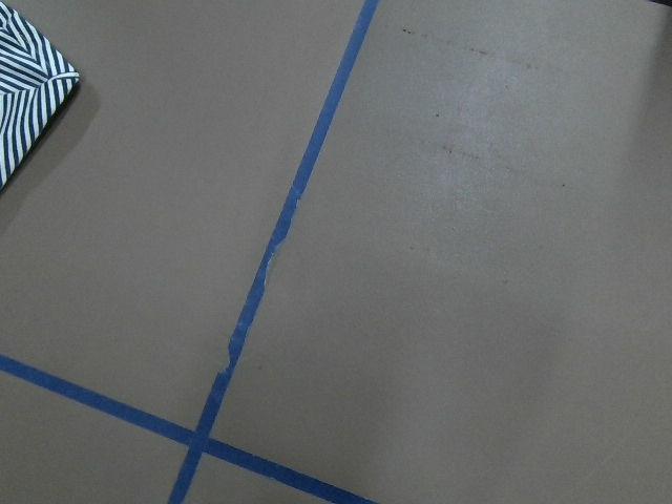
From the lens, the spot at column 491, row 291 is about 326mm away.
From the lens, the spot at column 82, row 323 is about 334mm away.
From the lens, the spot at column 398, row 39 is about 363mm away.
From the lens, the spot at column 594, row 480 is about 302mm away.
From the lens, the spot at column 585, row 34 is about 358mm away.
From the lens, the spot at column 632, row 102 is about 347mm away.
